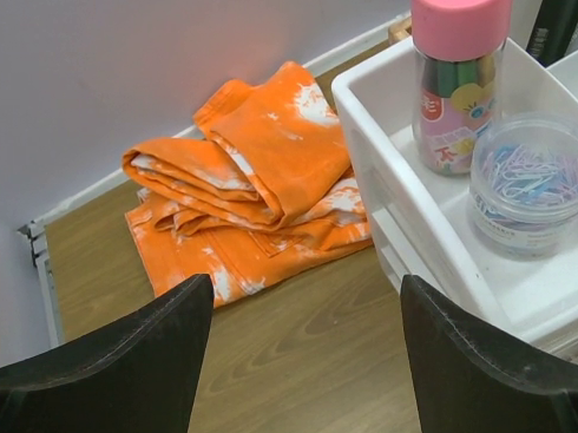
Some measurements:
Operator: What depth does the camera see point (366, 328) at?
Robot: 0.454 meters
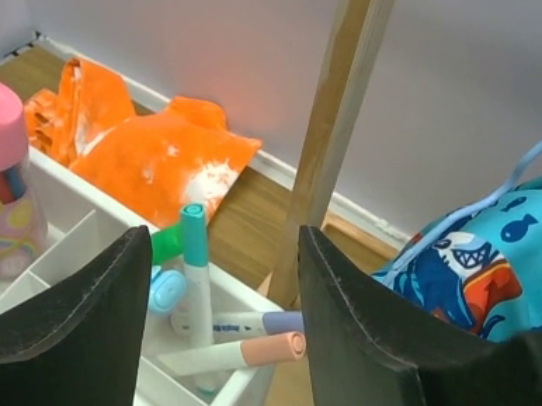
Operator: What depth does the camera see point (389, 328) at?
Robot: 0.083 meters
